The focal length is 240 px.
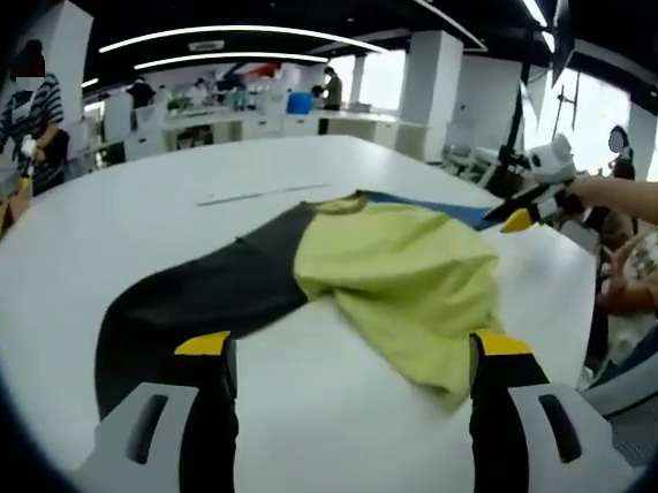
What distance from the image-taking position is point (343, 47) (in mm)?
4419

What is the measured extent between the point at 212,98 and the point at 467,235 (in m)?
5.794

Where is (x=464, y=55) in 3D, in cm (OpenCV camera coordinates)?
(246.3, -357.5, 299.4)

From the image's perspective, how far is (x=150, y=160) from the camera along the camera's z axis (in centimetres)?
69.4

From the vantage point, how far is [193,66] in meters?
3.677

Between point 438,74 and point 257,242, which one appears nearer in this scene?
point 257,242

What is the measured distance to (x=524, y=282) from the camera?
0.273 m

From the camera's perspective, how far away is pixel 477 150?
1.826 metres

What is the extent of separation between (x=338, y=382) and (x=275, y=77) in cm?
616.8

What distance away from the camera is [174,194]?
45.1cm

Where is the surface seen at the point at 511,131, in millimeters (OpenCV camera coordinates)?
(640, -405, 619)

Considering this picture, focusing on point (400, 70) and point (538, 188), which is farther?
point (400, 70)

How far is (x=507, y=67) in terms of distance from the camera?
2.463 meters

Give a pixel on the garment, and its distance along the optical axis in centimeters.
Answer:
(405,279), 22.8 centimeters

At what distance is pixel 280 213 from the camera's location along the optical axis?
1.311 ft

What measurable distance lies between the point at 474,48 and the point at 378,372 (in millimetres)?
5138

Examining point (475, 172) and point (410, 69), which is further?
point (410, 69)

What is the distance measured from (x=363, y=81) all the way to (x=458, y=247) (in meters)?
5.722
